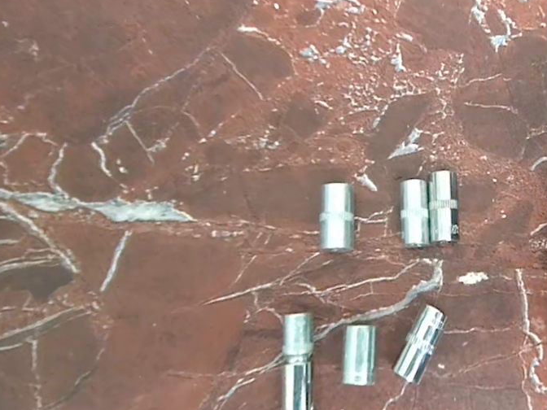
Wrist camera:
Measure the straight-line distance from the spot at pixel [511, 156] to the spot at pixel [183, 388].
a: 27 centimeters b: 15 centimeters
b
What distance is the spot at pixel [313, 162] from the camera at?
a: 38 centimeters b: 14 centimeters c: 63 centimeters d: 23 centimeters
d
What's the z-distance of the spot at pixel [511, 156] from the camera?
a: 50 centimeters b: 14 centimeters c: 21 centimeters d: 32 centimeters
c
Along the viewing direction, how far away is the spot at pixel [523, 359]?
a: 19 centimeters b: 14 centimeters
a
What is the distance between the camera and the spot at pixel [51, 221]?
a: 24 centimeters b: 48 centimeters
a
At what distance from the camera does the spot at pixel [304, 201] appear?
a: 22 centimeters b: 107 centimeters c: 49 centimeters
a
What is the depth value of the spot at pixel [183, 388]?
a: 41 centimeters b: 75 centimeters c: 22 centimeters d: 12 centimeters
c
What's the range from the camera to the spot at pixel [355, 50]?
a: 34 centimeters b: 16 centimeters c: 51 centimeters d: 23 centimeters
d
